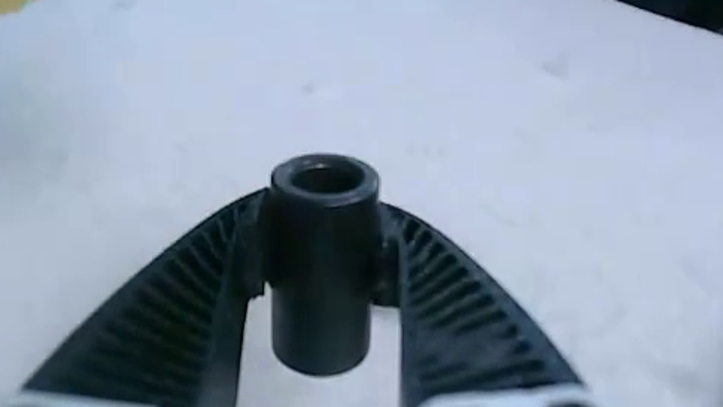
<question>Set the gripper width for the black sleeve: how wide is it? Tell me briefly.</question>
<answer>Close to 2.1 centimetres.</answer>
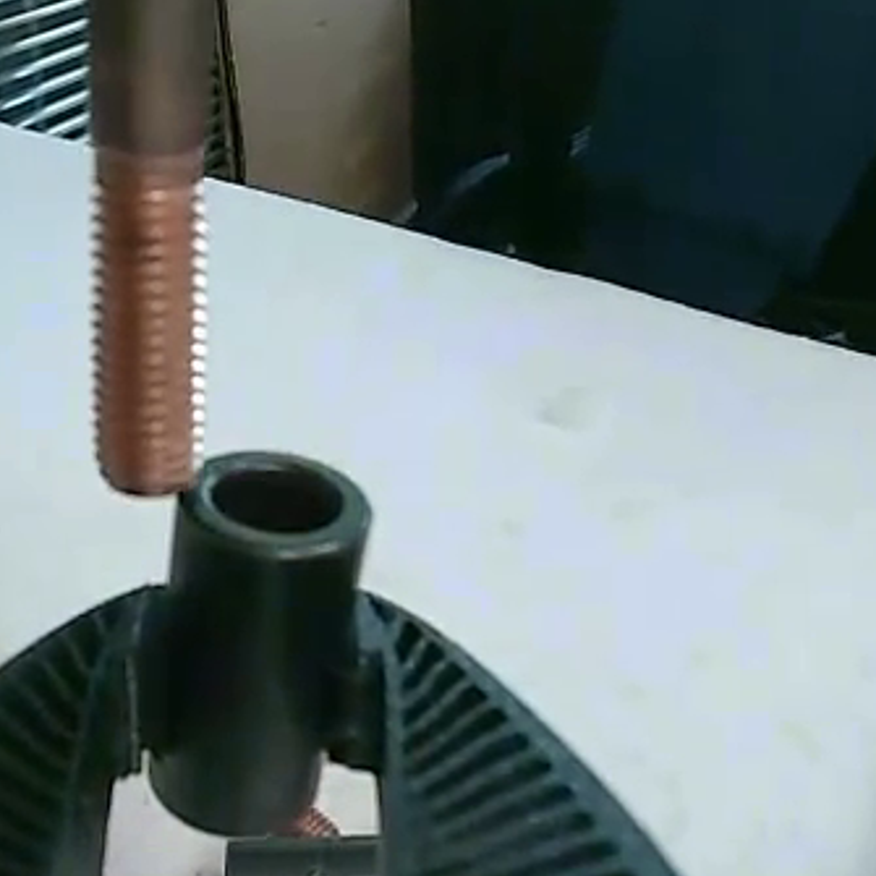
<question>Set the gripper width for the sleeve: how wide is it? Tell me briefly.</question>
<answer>Close to 2.0 centimetres.</answer>
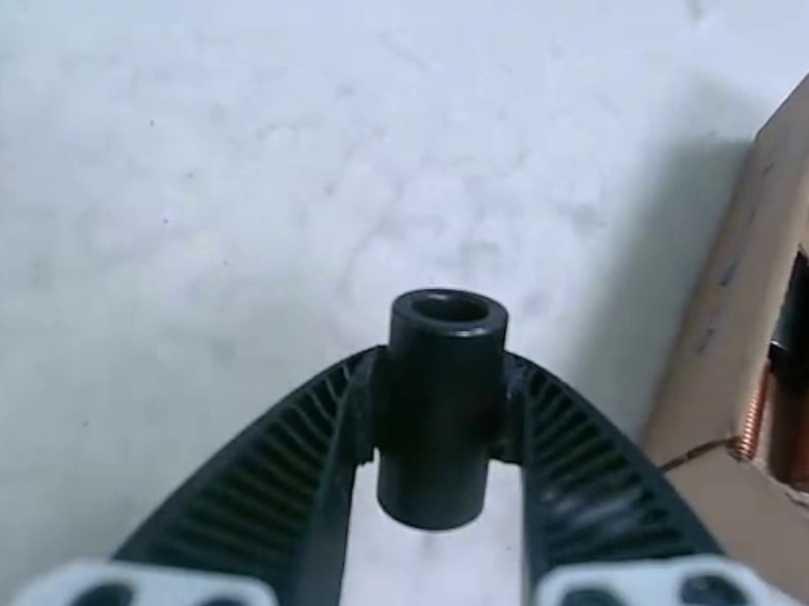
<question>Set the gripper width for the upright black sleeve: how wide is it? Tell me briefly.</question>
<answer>Close to 2.0 centimetres.</answer>
